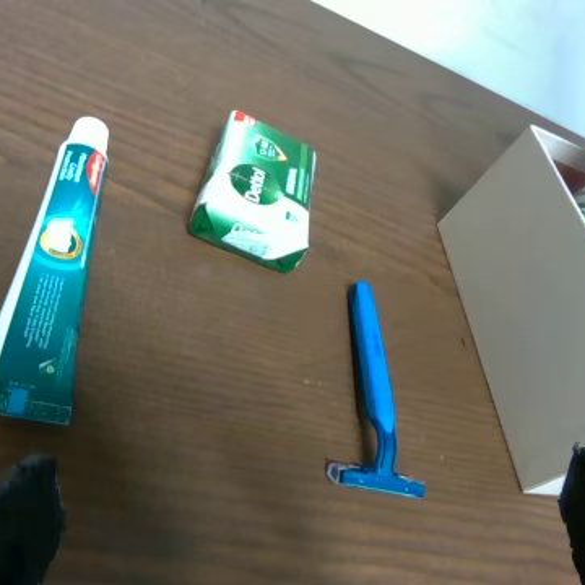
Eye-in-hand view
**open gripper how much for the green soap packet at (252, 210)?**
55 mm or so.

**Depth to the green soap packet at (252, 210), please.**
I'd say 255 mm.

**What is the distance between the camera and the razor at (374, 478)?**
It's 217 mm away.

